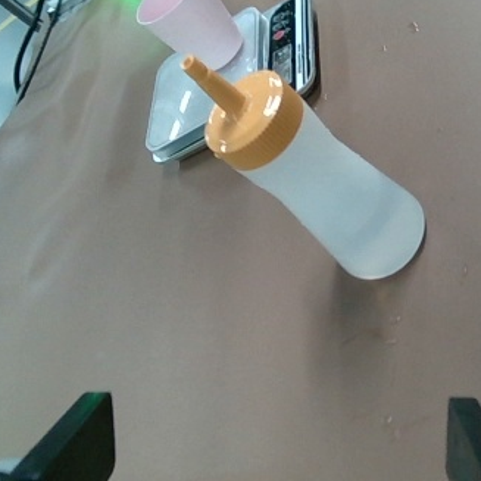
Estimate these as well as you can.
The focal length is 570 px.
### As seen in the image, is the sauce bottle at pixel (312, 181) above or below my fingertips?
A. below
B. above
B. above

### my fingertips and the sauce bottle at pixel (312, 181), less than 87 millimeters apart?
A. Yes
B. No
B. No

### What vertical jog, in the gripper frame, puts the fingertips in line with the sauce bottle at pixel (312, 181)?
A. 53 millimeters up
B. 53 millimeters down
A. 53 millimeters up

